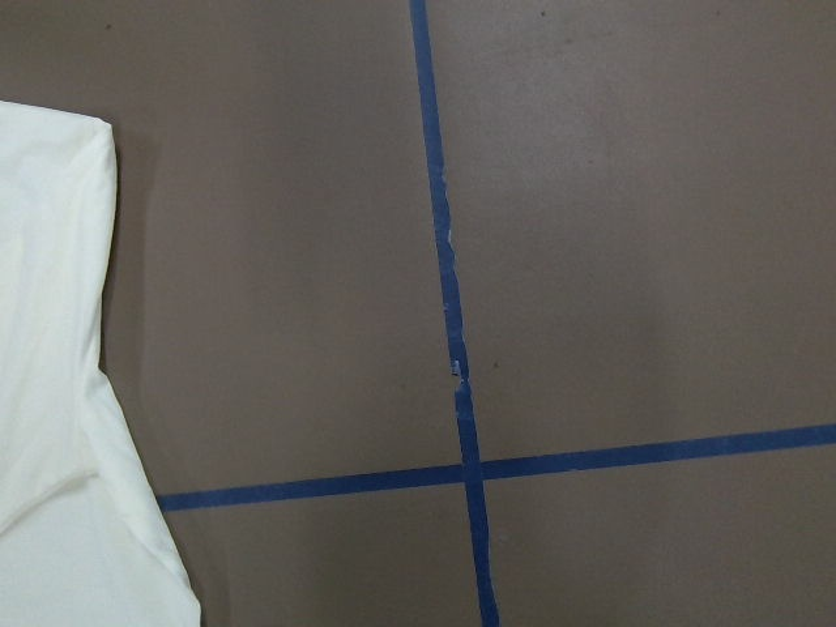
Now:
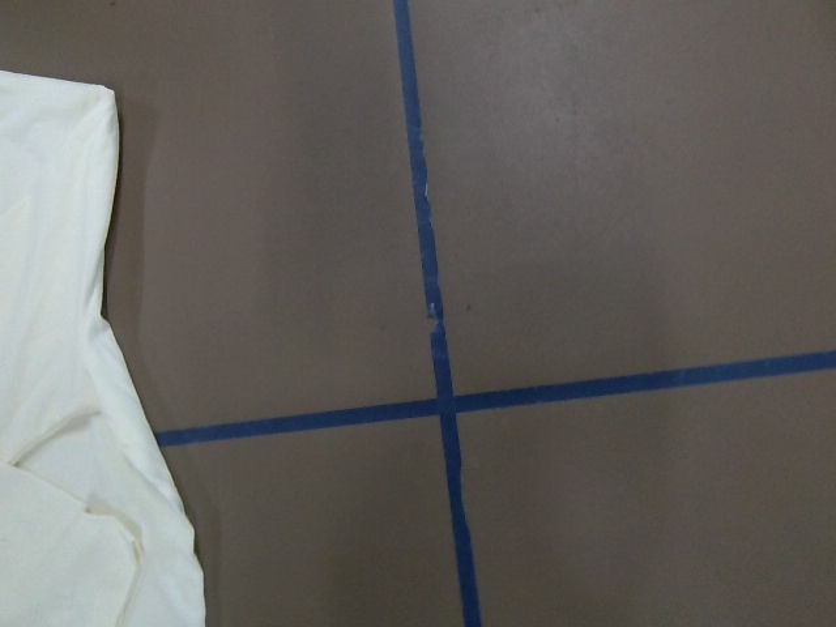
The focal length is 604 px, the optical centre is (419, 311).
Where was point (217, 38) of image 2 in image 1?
[221, 68]
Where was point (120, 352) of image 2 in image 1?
[120, 408]
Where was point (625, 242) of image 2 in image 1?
[665, 295]
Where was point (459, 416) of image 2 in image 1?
[486, 483]
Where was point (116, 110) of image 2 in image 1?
[114, 145]
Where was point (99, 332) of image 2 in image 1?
[97, 387]
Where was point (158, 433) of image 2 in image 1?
[162, 496]
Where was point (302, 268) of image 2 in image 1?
[315, 319]
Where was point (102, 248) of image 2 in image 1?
[99, 296]
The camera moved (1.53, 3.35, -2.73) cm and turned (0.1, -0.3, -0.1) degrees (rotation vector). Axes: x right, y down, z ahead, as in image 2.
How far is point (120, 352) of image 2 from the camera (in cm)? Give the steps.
In image 1: (120, 408)
Lens distortion: small
With the camera's turn undone = (120, 408) rotated by (-0.1, 0.3, 0.1) degrees = (124, 408)
Parallax in y = 408 − 352 = 56 px
Pixels from centre = 408 − 311 = 97 px
Depth = (focal length × move down − pixels from centre × move ahead) / parallax = (604 × 3.35 − 97 × (-2.73)) / 56 = (2023.4 − (-264.81)) / 56 = 2288.21 / 56 = 40.9 cm
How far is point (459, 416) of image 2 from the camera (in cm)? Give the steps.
In image 1: (486, 483)
Lens distortion: small
With the camera's turn undone = (486, 483) rotated by (-0.1, 0.3, 0.1) degrees = (489, 484)
Parallax in y = 484 − 416 = 68 px
Pixels from centre = 484 − 311 = 173 px
Depth = (focal length × move down − pixels from centre × move ahead) / parallax = (604 × 3.35 − 173 × (-2.73)) / 68 = (2023.4 − (-472.29)) / 68 = 2495.69 / 68 = 36.7 cm
